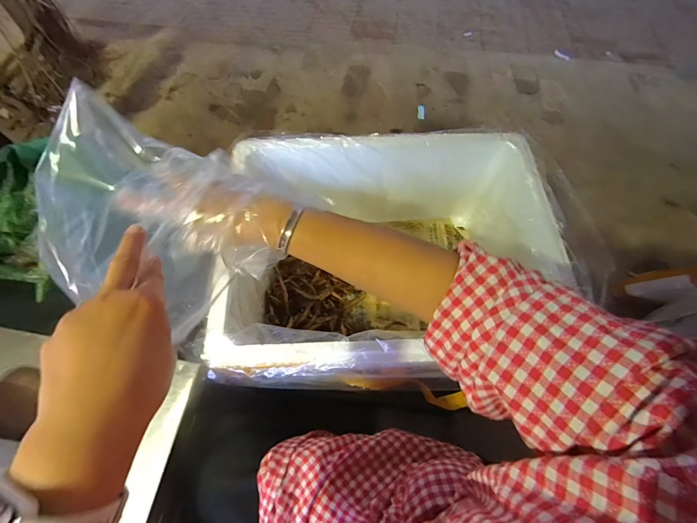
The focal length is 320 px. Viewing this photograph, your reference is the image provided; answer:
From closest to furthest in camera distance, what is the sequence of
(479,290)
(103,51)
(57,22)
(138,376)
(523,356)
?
1. (138,376)
2. (523,356)
3. (479,290)
4. (57,22)
5. (103,51)

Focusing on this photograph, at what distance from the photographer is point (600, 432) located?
0.188m

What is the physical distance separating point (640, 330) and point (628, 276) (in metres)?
1.093

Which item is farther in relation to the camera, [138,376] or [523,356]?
[523,356]

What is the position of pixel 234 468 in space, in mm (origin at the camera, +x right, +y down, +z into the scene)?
(-266, 481, 749)

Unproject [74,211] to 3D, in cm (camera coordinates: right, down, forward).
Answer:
(-36.4, -6.7, 42.8)

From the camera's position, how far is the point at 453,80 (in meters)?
1.517

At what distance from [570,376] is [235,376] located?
1.438 feet

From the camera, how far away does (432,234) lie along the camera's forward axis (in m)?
0.891

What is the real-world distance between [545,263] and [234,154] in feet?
2.001

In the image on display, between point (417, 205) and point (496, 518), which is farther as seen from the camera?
point (417, 205)

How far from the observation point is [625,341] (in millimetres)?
194

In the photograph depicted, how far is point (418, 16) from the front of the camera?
1.751 meters

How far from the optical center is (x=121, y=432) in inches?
6.86

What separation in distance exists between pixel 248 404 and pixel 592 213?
1460 mm

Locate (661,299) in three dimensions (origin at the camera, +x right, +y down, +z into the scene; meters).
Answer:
(0.960, 0.118, 0.988)

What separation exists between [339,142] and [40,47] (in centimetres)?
163.5

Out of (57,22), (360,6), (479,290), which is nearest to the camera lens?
(479,290)

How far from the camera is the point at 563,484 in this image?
0.190 m

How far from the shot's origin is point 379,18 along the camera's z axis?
185.7 centimetres

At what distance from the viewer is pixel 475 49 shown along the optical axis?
1704 millimetres

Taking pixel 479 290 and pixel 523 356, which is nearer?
pixel 523 356

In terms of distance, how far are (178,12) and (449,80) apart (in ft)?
5.194
